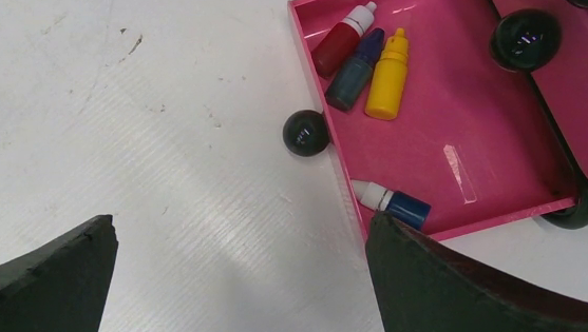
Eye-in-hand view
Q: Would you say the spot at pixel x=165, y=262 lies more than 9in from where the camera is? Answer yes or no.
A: yes
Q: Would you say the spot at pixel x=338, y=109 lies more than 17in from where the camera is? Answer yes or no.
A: no
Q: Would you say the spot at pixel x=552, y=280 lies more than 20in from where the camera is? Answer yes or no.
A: no
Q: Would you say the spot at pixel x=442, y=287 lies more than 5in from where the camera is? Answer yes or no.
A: no
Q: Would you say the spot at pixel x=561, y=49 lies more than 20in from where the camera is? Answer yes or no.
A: no
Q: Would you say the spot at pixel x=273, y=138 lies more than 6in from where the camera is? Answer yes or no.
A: yes
